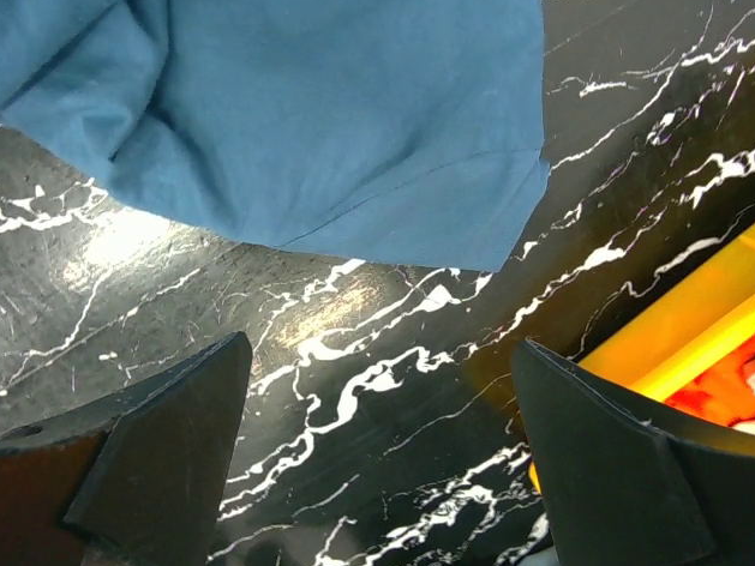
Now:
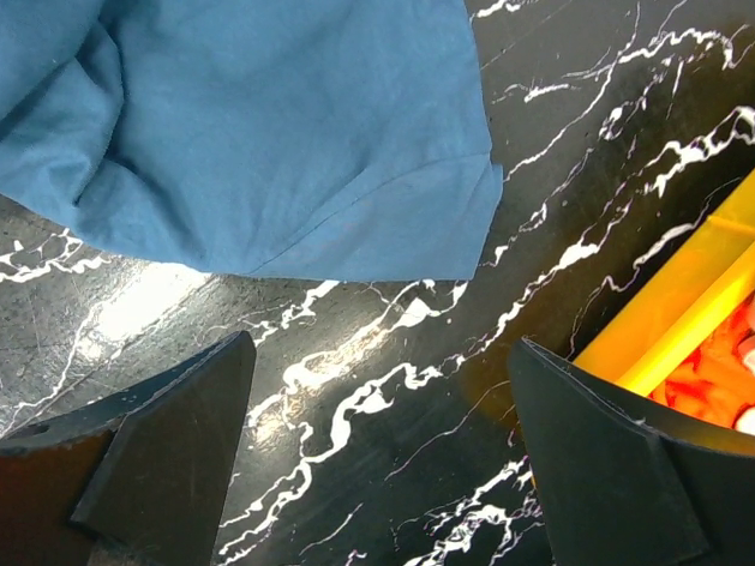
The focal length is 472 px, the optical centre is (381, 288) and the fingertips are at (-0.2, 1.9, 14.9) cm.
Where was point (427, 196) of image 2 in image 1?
[471, 187]
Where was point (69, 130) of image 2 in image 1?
[110, 79]
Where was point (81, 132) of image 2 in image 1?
[123, 83]
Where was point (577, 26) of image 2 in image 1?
[647, 22]
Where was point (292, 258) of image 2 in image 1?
[325, 235]
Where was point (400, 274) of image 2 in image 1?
[430, 260]
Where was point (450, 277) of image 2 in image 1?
[478, 268]
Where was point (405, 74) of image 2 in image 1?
[466, 55]
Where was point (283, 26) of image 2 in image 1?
out of view
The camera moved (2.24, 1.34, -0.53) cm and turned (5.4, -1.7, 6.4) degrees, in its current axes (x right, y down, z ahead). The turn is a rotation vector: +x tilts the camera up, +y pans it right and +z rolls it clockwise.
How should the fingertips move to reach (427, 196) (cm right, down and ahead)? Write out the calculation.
In image 1: (471, 187)
Lens distortion: small
Corrected for the turn = (471, 187) rotated by (-5.4, 1.7, -6.4) degrees = (475, 222)
Parallax in x = 475 - 427 = 48 px
Pixels from centre = 475 - 381 = 94 px
Depth = (focal length * move right - pixels from centre * move ahead) / parallax = (472 * 2.24 - 94 * (-0.53)) / 48 = (1057.28 - (-49.82)) / 48 = 1107.1 / 48 = 23.1 cm
Right of the camera = (x - centre x) * depth / focal length = (427 - 381) * 23.1 / 472 = 2.3 cm
Down from the camera = (y - centre y) * depth / focal length = (196 - 288) * 23.1 / 472 = -4.5 cm
From the fingertips = (right, down, depth) - fingertips = (2.3, -4.5, 23.1) - (-0.2, 1.9, 14.9) = (2.5, -6.4, 8.2) cm
Between the fingers? no
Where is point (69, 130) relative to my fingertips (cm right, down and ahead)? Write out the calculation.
In image 1: (110, 79)
Lens distortion: small
Corrected for the turn = (110, 79) rotated by (-5.4, 1.7, -6.4) degrees = (119, 162)
Parallax in x = 119 - 69 = 50 px
Pixels from centre = 119 - 381 = -262 px
Depth = (focal length * move right - pixels from centre * move ahead) / parallax = (472 * 2.24 - (-262) * (-0.53)) / 50 = (1057.28 - 138.86) / 50 = 918.42 / 50 = 18.4 cm
Right of the camera: about -12.4 cm
Down from the camera: about -6.3 cm
From the fingertips = (right, down, depth) - fingertips = (-12.4, -6.3, 18.4) - (-0.2, 1.9, 14.9) = (-12.2, -8.2, 3.5) cm
Between the fingers? no
